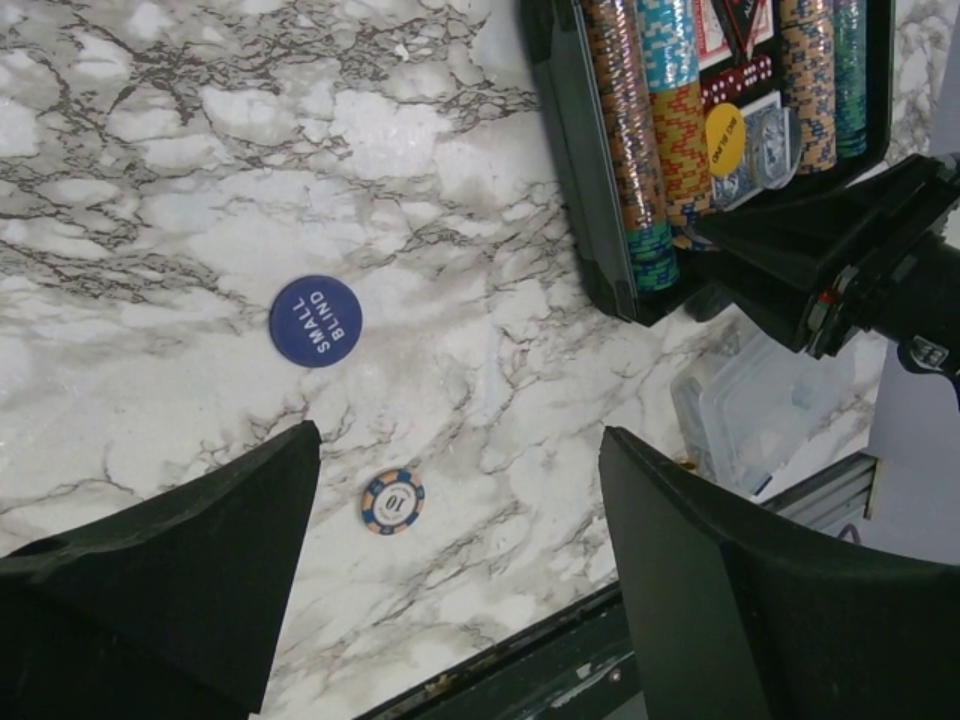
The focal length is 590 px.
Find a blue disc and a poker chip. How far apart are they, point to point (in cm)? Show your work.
Blue disc: pixel (315, 314), depth ~ 29.8 cm
Poker chip: pixel (395, 495), depth ~ 35.0 cm
Difference in the image plane ~ 10.8 cm
Depth difference = 35.0 - 29.8 = 5.2 cm
Total distance = sqrt(difference in the image plane**2 + depth difference**2) = sqrt(10.8**2 + 5.2**2) = 12.0 cm
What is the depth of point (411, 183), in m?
0.313
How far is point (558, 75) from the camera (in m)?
0.315
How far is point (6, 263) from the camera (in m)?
0.226
